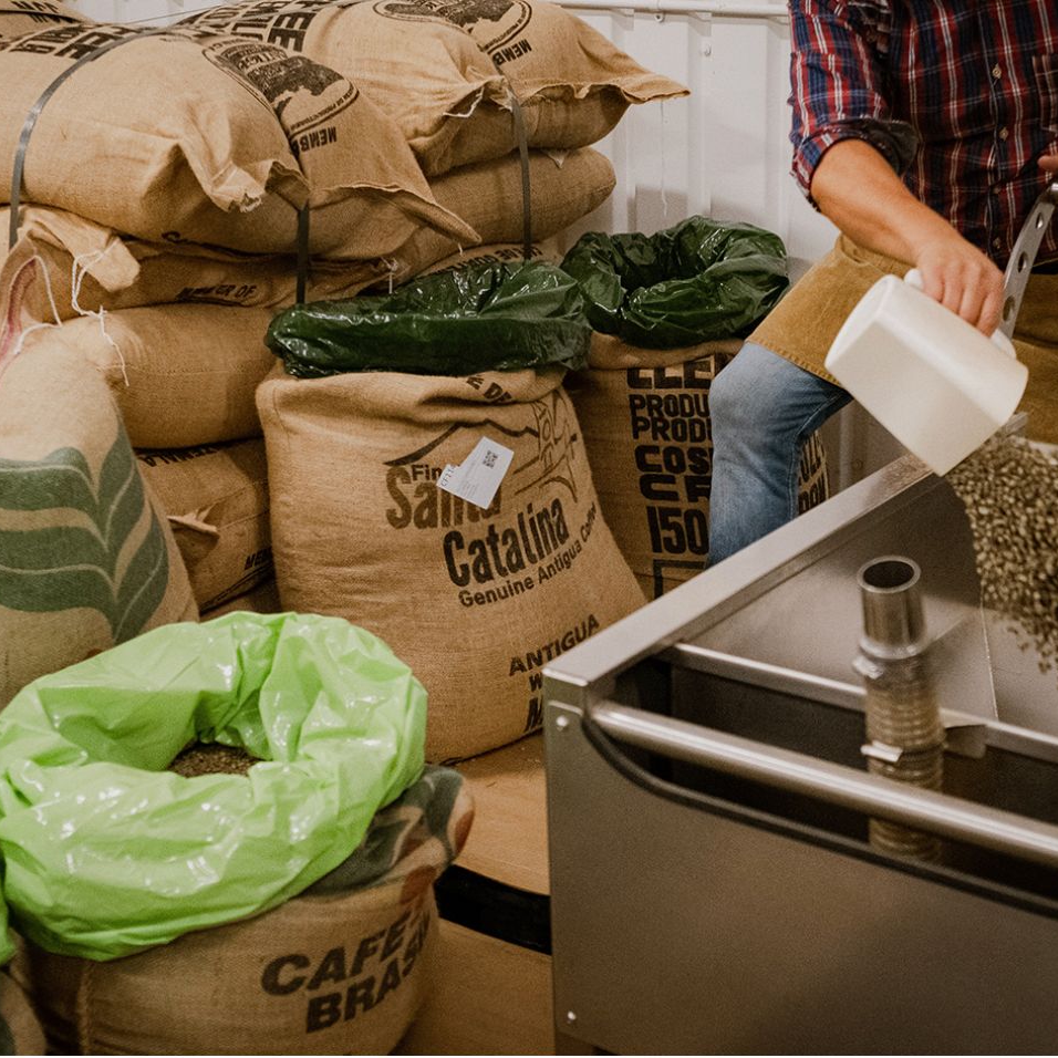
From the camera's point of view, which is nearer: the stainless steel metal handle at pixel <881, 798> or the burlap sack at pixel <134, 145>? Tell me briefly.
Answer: Going with the stainless steel metal handle.
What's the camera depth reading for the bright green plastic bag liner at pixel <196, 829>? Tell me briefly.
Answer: 2.45 m or so.
